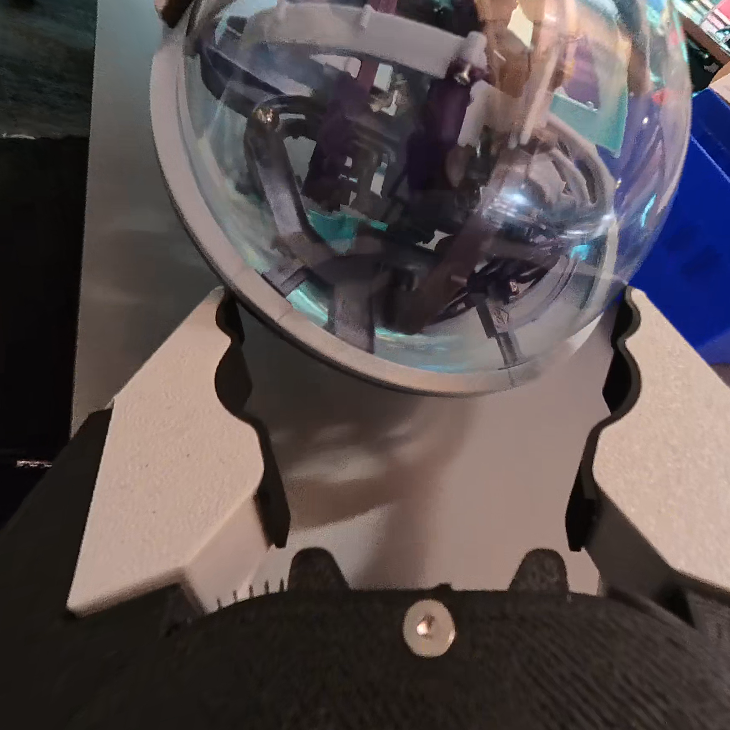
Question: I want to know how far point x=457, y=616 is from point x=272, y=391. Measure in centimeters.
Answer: Approximately 12.9 cm.

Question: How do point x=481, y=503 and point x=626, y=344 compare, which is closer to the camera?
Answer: Should be point x=626, y=344.

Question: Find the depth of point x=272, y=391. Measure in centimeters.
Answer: Roughly 17.3 cm.

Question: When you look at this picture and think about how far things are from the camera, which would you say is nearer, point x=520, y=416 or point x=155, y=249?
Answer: Point x=155, y=249 is in front.

